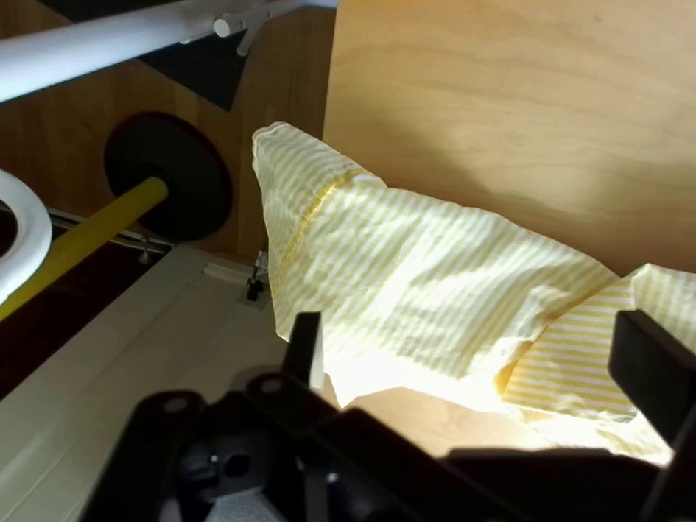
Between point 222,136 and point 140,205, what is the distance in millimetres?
265

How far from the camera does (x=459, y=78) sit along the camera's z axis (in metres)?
0.384

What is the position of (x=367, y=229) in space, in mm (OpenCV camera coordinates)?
(15, -24, 408)

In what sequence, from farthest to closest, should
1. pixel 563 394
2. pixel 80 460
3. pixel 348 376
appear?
pixel 80 460, pixel 348 376, pixel 563 394

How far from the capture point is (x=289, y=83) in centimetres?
128.9

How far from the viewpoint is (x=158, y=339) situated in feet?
4.162

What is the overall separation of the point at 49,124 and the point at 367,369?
1.414 metres

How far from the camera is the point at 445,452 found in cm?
58.9

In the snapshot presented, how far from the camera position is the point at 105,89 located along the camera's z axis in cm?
139.2

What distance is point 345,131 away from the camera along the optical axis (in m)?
0.430

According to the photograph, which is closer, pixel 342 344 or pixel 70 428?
pixel 342 344

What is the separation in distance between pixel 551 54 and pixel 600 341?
206mm

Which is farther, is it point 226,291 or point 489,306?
point 226,291

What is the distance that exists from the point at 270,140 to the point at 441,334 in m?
0.210

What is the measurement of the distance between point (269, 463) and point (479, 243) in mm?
330

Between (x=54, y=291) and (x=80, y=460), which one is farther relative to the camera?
(x=54, y=291)

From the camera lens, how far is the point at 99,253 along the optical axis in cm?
153.3

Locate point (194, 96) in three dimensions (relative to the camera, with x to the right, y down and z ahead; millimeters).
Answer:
(-375, -402, 1341)

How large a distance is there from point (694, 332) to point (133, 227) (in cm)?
148.7

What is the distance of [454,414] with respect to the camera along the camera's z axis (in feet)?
1.813

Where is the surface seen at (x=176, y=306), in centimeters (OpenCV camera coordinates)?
(-42.8, 11.4, 136.8)

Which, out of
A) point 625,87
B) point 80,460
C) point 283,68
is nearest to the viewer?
point 625,87

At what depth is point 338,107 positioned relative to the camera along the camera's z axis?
42.1 centimetres
